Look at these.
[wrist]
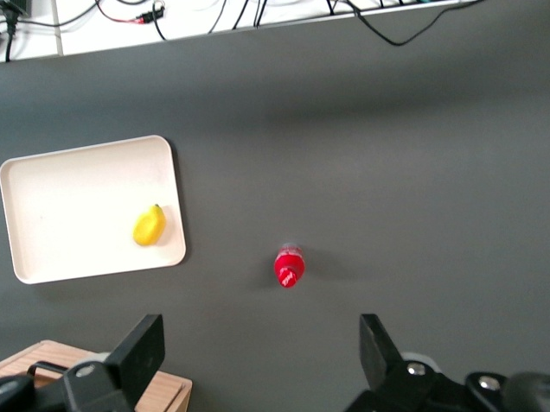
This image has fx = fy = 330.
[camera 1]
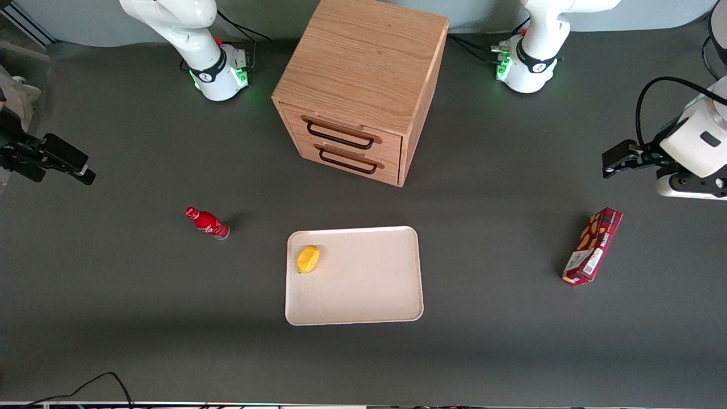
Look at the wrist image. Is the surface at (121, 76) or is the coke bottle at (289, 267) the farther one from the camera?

the surface at (121, 76)

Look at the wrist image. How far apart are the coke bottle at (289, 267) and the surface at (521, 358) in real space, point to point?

51.8 centimeters

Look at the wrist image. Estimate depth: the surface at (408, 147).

65.1 centimeters

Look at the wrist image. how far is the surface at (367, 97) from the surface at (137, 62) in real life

47.2 centimeters

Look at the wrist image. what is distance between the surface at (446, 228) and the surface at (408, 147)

17.8 centimeters

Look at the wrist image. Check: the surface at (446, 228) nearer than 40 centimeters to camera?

no

